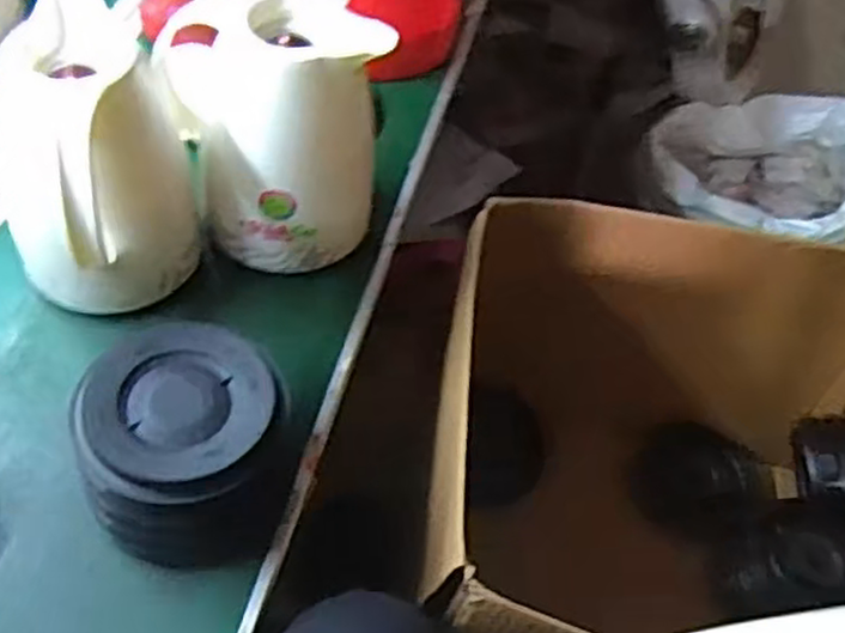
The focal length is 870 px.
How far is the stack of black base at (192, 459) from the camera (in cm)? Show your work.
Edge pixels: (178, 321), (178, 568)
Physical span: about 16.0 cm
Span in the image = 568 - 321 = 247 px
Depth = focal length * physical span / span in the image = 870 * 16.0 / 247 = 56.4 cm
